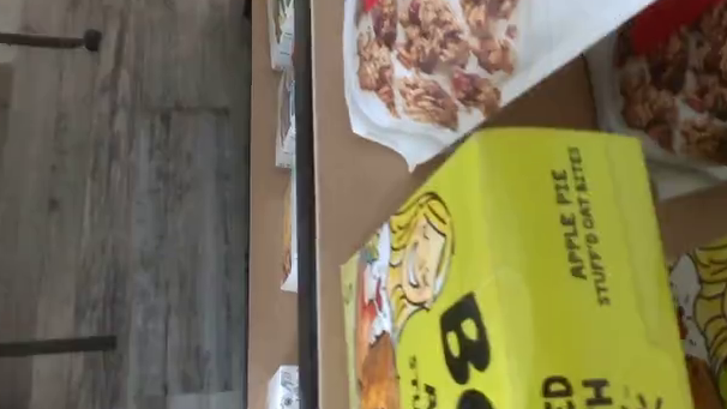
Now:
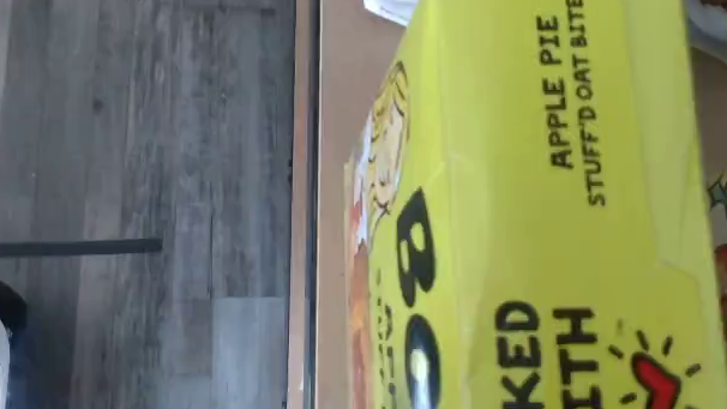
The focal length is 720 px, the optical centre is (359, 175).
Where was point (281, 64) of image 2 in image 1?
[235, 161]
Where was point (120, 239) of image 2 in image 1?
[74, 337]
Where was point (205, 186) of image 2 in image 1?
[161, 281]
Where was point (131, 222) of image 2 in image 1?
[85, 319]
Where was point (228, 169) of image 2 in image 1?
[184, 264]
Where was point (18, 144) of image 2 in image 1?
out of view
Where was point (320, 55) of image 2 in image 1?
[317, 172]
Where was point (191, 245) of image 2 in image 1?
[146, 341]
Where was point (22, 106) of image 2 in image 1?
out of view
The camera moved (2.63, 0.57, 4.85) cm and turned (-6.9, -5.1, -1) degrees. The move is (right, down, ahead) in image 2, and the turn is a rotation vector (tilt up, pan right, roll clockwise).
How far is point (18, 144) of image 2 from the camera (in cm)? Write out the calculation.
Same point in image 1: out of view, so can't triangulate
Depth ≈ 99.6 cm
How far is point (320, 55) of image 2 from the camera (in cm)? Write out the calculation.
Same point in image 1: (317, 172)
Lens distortion: small
Corrected for the turn = (317, 172) rotated by (6.9, 5.1, 1) degrees = (382, 85)
Parallax in x = 382 − 320 = 62 px
Pixels from centre = 382 − 359 = 23 px
Depth = (focal length × move right − pixels from centre × move ahead) / parallax = (720 × 2.63 − 23 × 4.85) / 62 = (1893.6 − 111.55) / 62 = 1782.05 / 62 = 28.7 cm
